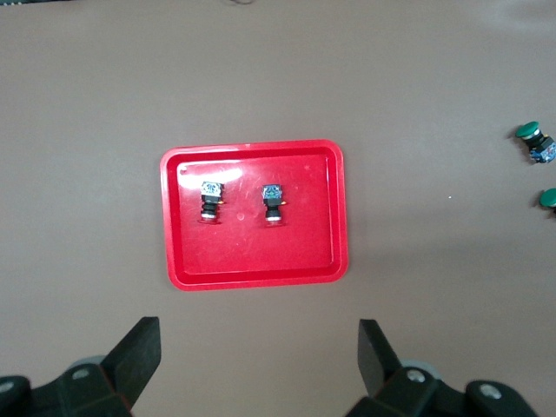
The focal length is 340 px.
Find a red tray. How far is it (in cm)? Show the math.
Pixel: (238, 252)
Opposite edges: (164, 220), (345, 209)
Span in the image = √((345 − 164)² + (220 − 209)²) = 181 px
Physical span ≈ 33.3 cm
Distance from the camera = focal length × physical span / span in the image = 340 × 33.3 / 181 = 62.6 cm
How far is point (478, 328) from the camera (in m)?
0.674
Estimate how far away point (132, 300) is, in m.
0.646
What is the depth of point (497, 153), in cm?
65.6
